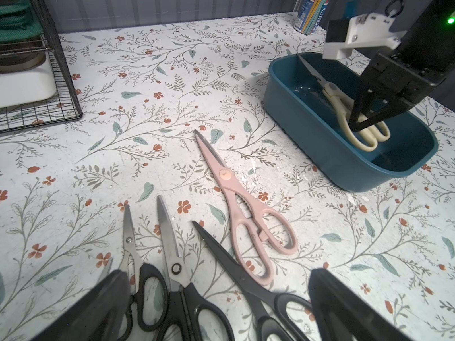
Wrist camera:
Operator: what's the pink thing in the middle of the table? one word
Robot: scissors
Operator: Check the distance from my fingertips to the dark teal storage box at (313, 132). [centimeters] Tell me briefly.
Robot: 23.6 centimeters.
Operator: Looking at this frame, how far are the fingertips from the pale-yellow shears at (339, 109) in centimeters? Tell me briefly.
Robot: I estimate 30.8 centimeters.
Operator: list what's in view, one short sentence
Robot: Several pairs of scissors, a teal bin, a wire rack with a white item and green cloth, part of a can, and robot grippers, on and around a floral-covered table.
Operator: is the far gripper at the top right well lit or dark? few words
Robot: mostly dark, little detail
